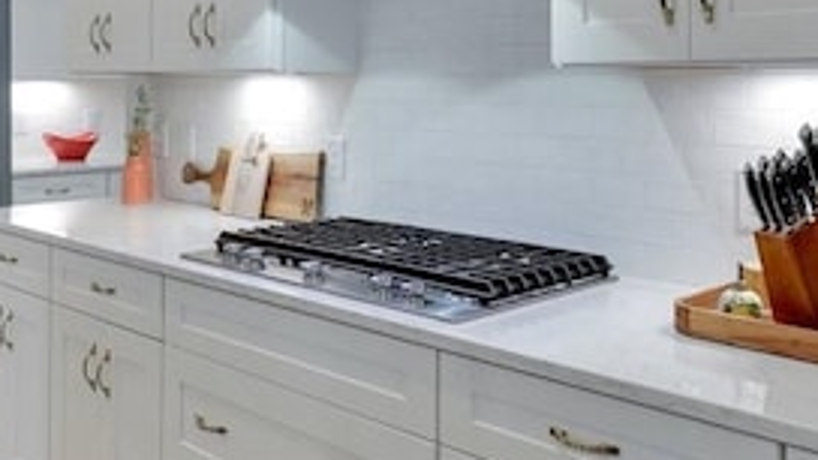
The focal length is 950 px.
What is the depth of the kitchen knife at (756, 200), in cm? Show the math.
Edge pixels: (747, 162), (770, 230)
Actual size parallel to the image plane ≈ 11.9 cm
Apparent size = sqrt((770 - 747)^2 + (230 - 162)^2) = 72 px
Depth = focal length * actual size / apparent size = 950 * 11.9 / 72 = 157.0 cm
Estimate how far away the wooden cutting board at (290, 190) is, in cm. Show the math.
Edge pixels: (294, 152), (294, 220)
Actual size parallel to the image plane ≈ 21.5 cm
Apparent size = 220 - 152 = 68 px
Depth = focal length * actual size / apparent size = 950 * 21.5 / 68 = 300.4 cm
